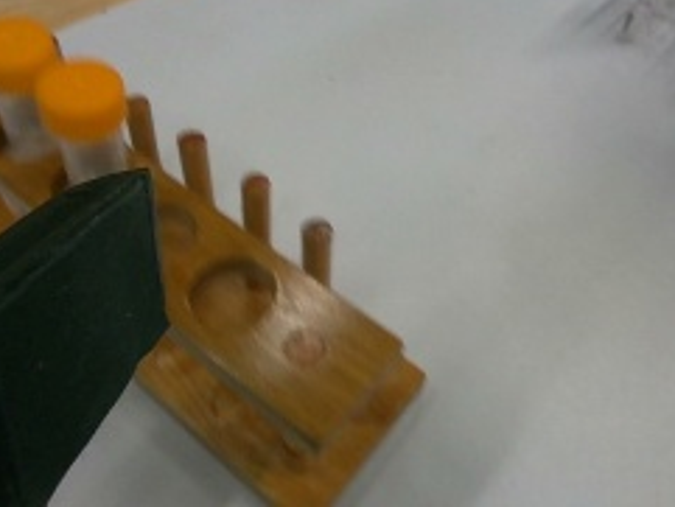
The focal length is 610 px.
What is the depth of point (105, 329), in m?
0.07
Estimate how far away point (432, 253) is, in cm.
28.4
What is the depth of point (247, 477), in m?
0.20
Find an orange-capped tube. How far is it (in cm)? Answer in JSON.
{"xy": [77, 85], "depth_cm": 15.3}
